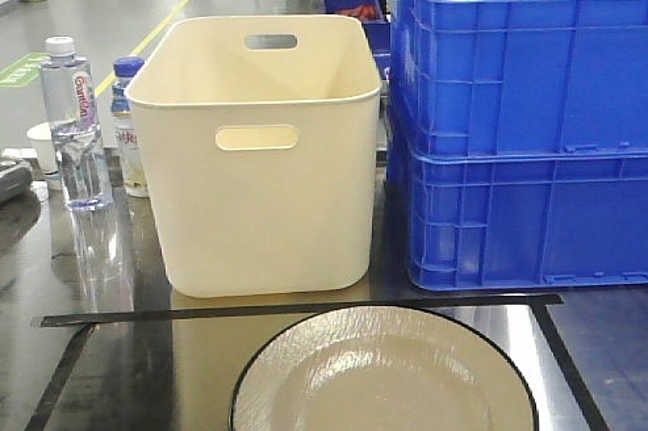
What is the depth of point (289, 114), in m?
0.61
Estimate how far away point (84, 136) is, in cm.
85.3
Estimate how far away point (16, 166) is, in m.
0.92
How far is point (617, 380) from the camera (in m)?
0.60
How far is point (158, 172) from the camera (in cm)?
63.5
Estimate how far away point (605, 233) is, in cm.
70.9
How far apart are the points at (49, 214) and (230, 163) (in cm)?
40.9
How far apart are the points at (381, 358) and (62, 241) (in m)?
0.49
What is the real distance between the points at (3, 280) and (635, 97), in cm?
72.5
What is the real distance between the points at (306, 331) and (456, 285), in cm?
21.8
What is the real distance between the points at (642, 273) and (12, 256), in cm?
74.6
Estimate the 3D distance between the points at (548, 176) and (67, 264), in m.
0.57
